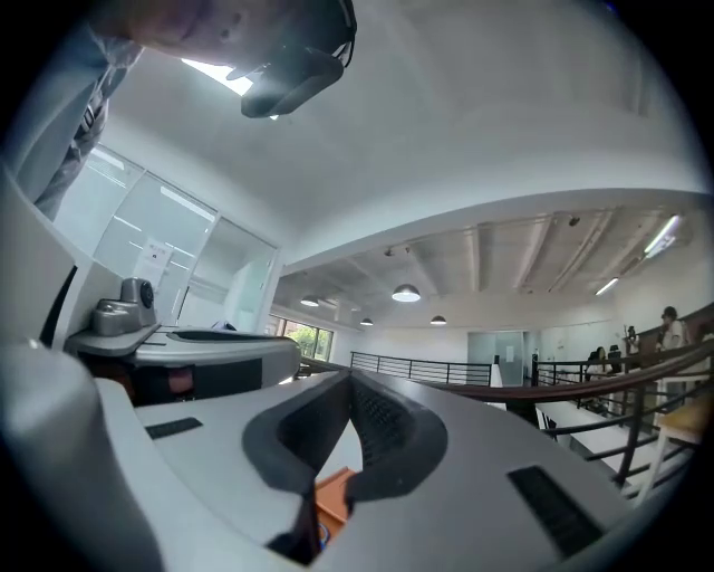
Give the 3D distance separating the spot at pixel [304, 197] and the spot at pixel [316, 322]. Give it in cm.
Approximately 468.0 cm.

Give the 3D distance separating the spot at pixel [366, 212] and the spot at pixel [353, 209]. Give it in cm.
Approximately 26.5 cm.

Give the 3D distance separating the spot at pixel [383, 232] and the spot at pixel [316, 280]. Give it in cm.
Approximately 472.1 cm.

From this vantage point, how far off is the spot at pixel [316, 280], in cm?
Approximately 589.4 cm.

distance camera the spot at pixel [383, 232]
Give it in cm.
Approximately 147.4 cm.

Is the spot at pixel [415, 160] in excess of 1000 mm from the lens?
Yes.

